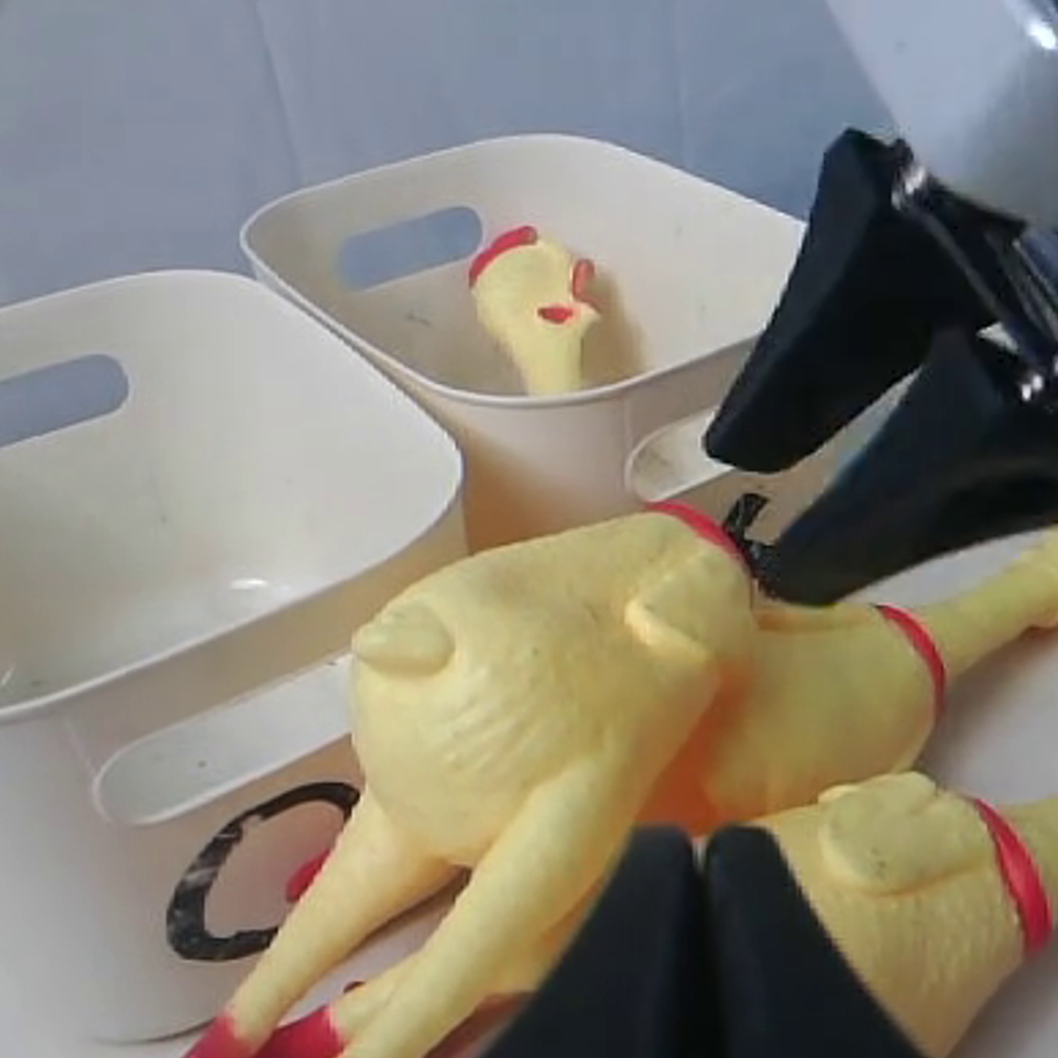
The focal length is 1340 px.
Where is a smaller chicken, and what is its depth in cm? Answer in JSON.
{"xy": [524, 282], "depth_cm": 63.2}
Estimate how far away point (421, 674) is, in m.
0.327
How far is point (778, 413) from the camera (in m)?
0.282
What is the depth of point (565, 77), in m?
0.785
